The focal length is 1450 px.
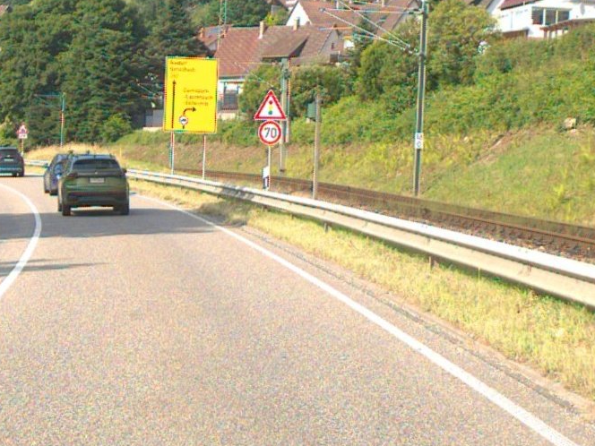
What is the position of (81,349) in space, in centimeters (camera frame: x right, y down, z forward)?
(-165, 92, 1094)

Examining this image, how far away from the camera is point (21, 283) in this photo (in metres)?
16.3

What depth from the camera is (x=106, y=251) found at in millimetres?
21547

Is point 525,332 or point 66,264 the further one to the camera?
point 66,264

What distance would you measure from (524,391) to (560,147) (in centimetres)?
4178

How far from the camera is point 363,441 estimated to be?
770 cm

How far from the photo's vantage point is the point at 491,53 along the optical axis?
8046cm

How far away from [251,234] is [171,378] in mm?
15453

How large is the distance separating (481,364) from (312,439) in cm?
298

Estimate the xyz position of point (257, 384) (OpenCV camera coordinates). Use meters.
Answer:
(-0.26, 0.99, 9.34)

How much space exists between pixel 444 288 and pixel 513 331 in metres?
3.14

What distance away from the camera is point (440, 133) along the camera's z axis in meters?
72.9

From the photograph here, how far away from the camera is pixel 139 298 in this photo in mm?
14648

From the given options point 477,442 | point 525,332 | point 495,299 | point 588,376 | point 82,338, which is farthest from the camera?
point 495,299

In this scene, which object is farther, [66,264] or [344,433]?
[66,264]

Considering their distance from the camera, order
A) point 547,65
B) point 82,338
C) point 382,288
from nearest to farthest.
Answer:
1. point 82,338
2. point 382,288
3. point 547,65

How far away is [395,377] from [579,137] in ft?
135

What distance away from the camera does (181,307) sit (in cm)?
1389

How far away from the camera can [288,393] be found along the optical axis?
9172mm

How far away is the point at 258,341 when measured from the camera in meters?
11.5

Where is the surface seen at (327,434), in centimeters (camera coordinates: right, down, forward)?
(15, 108, 782)

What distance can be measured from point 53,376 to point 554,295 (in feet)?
13.9

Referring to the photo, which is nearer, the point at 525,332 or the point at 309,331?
the point at 525,332
